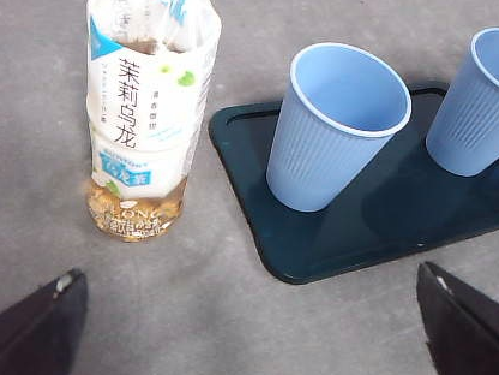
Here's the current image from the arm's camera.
Question: Looking at a transparency of this image from the side where it reads correctly, is the blue cup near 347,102 to the right or left?
Answer: Right

Question: Suppose someone insists the blue cup is not farther from the camera than the bottle near 152,23. Are they wrong or right?
Answer: Wrong

Question: Would an on-camera flash light the blue cup less strongly than the bottle near 152,23?
Answer: Yes

Question: If I want to set a napkin beside the bottle near 152,23 on the side away from the blue cup, which side of the bottle near 152,23 is that in the image, left or right?
Answer: Left

Question: Would it be wrong to say the gripper is to the left of the bottle near 152,23 in the wrist camera image?
Answer: Yes

